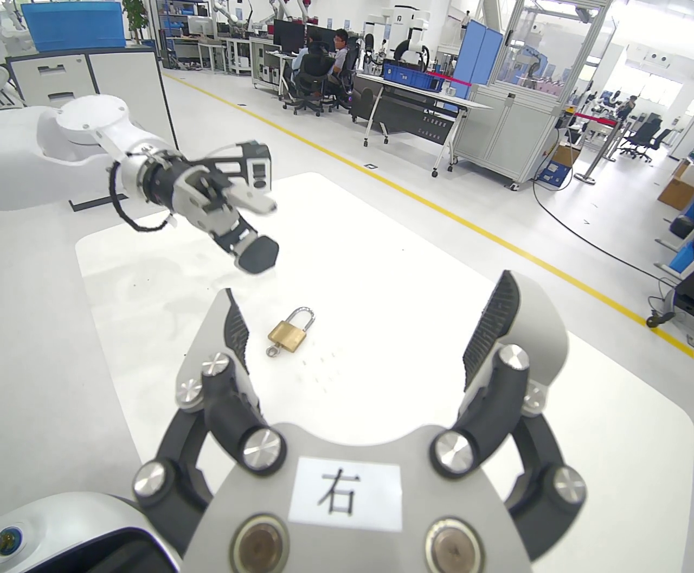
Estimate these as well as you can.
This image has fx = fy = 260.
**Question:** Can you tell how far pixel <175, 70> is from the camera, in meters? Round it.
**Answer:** 5.08m.

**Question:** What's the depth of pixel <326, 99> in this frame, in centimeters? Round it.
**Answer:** 424cm.

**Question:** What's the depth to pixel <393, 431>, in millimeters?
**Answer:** 307mm.

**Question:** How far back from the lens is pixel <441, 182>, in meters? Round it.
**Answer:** 2.61m.

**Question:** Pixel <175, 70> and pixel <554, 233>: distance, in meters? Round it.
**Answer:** 7.41m.

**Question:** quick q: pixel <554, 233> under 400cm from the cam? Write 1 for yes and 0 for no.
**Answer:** 1

